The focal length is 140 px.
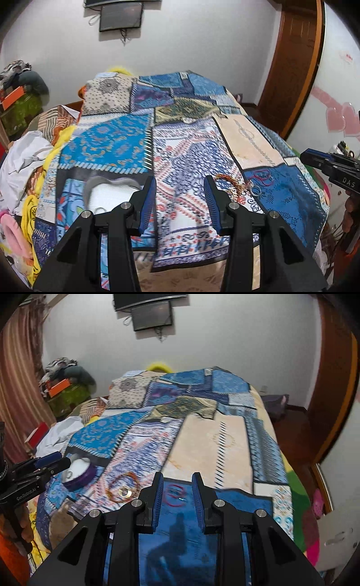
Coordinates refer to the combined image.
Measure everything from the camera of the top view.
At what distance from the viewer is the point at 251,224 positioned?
58 mm

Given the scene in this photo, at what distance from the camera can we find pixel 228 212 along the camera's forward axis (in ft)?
0.24

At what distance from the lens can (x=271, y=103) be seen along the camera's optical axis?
1.67 meters

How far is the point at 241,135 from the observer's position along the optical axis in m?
0.35

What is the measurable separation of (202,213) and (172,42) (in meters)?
1.50

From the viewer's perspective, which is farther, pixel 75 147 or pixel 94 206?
pixel 75 147

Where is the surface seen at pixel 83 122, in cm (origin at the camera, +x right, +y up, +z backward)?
(-39.1, 8.9, -45.2)

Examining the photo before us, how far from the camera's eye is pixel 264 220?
0.06 m

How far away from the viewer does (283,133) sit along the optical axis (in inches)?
42.13

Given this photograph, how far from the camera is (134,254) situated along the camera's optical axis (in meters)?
0.14

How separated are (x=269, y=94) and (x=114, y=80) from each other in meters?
2.08

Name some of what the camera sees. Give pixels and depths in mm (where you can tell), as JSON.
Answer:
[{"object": "brown door", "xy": [290, 67]}, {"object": "heart-shaped jewelry box", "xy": [110, 193], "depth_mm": 191}, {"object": "patchwork bedspread", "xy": [184, 139], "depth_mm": 328}]

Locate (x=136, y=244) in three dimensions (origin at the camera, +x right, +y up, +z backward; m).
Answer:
(-0.063, -0.142, -0.151)

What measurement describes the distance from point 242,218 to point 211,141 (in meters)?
0.22

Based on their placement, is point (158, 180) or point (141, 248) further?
point (158, 180)

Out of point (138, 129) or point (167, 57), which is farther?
point (167, 57)

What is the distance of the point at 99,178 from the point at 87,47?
4.654 ft

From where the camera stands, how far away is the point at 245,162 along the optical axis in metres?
0.25
